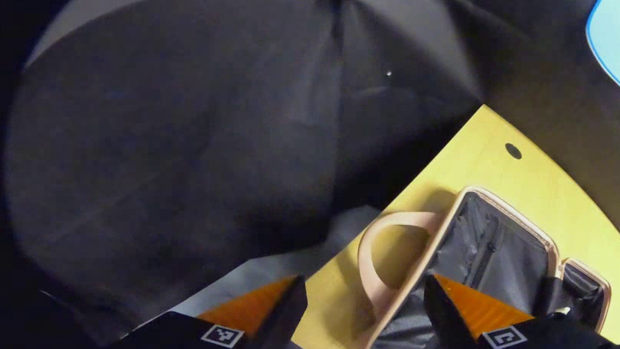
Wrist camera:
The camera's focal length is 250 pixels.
> I'm wondering how far the surface at (462,201) is from the surface at (494,77).
Approximately 44.2 centimeters.
> I'm wondering how far the surface at (281,64) is from the surface at (504,184).
Approximately 49.4 centimeters.
> I'm wondering how far the surface at (539,66) is from the surface at (223,255).
Approximately 101.3 centimeters.
> Quick one: depth of the surface at (548,96)?
Approximately 33.3 centimeters.
> Which sits closer to the camera, the surface at (504,184) or the surface at (494,77), in this frame?
The surface at (504,184).
> Depth check: which is nearer the camera, the surface at (223,255) or the surface at (462,201)?
The surface at (462,201).
> What's the distance to the surface at (281,64) from the camera position?
Approximately 39.5 centimeters.
> Guess how far the surface at (539,66) is from the lens.
Approximately 30.5 centimeters.
